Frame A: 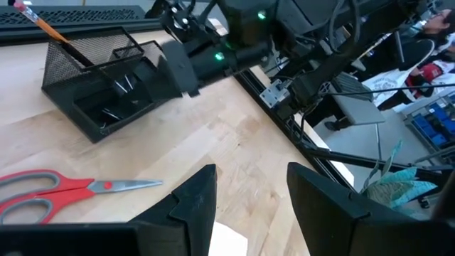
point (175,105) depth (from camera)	0.458 meters.
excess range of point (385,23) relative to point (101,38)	0.088 meters.
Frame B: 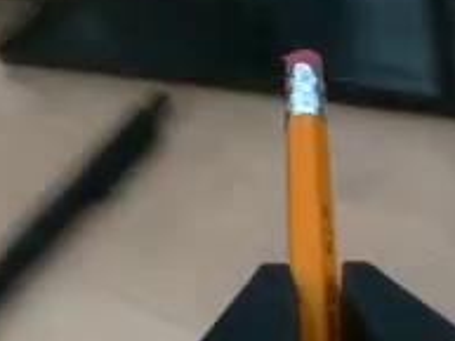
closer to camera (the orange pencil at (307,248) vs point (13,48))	The orange pencil at (307,248).
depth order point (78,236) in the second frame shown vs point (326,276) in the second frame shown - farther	Point (78,236) in the second frame shown.
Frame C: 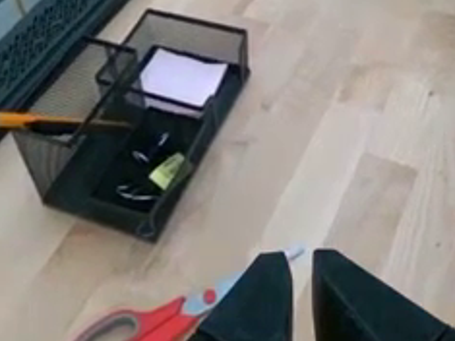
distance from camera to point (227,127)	0.563 meters.
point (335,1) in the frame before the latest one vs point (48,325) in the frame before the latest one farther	Point (335,1) in the frame before the latest one.
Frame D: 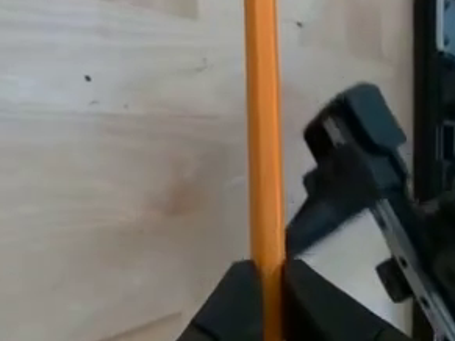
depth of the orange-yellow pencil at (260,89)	0.106 meters.
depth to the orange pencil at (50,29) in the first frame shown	0.244 meters.
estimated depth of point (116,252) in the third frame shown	0.485 meters.
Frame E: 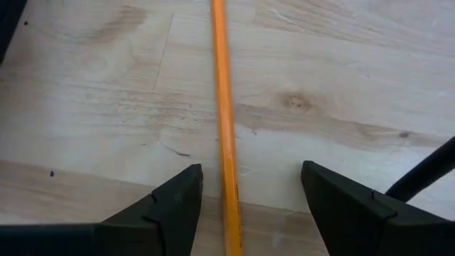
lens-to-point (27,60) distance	0.111 meters.
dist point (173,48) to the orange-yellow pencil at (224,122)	0.045 meters.
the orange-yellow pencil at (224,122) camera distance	0.105 meters.
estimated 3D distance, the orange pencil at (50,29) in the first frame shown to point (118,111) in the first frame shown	0.133 meters.
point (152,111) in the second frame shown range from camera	0.236 meters.
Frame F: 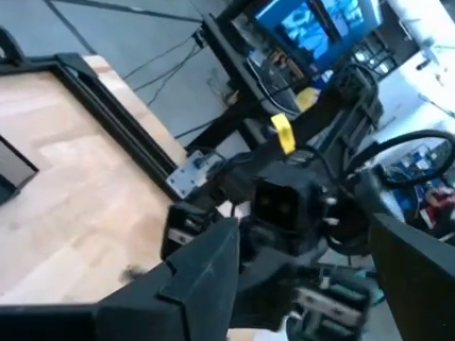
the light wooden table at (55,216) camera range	0.478 meters.
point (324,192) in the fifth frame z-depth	0.085 meters.
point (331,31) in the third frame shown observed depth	0.638 meters.
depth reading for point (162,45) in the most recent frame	3.468 meters.
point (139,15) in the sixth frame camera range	3.464 meters.
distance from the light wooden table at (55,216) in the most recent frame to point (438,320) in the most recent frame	0.492 meters.
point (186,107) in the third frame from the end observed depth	0.244 meters.
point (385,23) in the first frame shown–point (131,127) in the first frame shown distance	0.476 meters.
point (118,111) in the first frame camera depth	0.349 meters.
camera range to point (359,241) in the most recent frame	0.301 meters.
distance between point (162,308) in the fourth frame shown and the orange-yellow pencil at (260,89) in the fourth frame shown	0.154 meters.
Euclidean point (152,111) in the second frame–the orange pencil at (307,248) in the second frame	0.137 meters.
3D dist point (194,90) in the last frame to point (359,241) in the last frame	3.257 meters.
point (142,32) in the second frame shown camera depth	0.243 meters.
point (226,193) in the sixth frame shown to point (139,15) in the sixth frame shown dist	3.320 meters.
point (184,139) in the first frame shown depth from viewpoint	0.426 meters.
